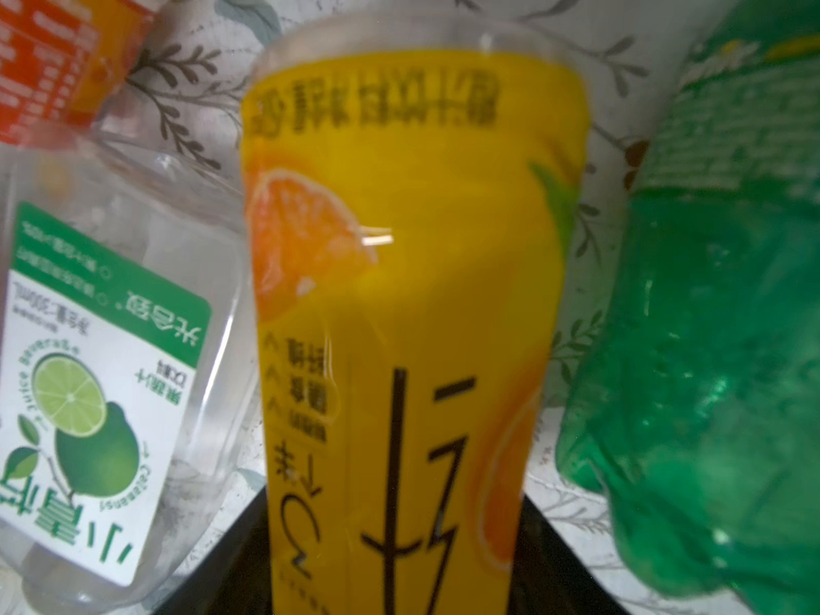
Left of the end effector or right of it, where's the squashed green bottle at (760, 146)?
right

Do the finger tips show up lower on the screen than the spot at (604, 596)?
no

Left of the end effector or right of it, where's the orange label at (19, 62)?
left

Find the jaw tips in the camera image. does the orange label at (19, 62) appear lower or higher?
higher

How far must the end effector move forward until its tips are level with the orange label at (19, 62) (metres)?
around 0.024 metres

